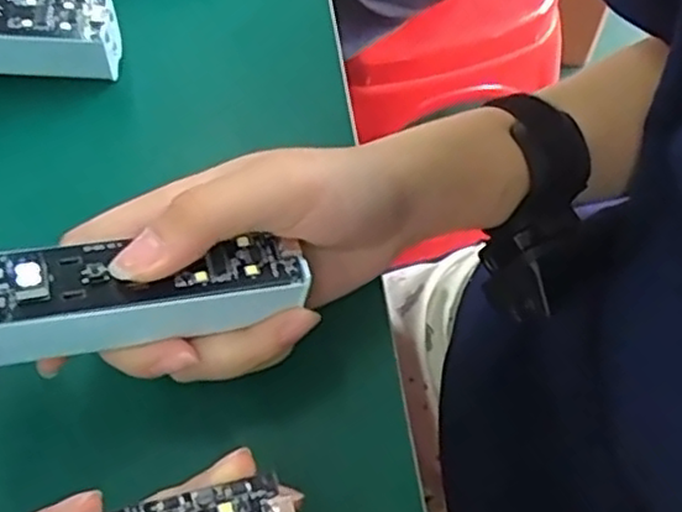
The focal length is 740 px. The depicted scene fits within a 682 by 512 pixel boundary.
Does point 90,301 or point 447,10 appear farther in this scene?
point 447,10

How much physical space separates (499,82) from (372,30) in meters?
0.167

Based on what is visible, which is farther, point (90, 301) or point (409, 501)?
point (409, 501)

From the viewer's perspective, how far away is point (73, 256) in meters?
0.225

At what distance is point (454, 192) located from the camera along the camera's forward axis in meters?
0.286

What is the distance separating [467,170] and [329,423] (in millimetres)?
112

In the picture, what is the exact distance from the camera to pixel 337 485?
27.4 cm

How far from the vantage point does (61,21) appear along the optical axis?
0.318 meters

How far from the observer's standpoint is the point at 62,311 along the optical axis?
0.705 feet

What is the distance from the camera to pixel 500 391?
0.417 metres

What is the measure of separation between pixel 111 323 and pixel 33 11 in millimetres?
168

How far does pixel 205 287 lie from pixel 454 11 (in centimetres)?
54.1

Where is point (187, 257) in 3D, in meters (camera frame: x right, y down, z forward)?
(-0.046, 0.000, 0.221)

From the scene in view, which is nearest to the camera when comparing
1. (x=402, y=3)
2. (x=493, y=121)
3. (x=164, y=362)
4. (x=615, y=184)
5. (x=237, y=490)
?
(x=237, y=490)

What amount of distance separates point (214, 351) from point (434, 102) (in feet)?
1.817

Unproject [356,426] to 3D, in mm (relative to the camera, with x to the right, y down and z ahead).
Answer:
(6, 64, 281)

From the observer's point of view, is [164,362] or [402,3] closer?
[164,362]

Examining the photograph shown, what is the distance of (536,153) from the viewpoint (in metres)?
0.308

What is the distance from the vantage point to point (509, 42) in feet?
2.417

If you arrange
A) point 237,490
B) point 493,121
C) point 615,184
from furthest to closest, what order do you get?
point 615,184, point 493,121, point 237,490

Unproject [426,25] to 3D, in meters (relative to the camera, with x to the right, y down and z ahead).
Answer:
(0.081, -0.218, 0.688)

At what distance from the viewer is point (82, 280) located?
22.2 centimetres
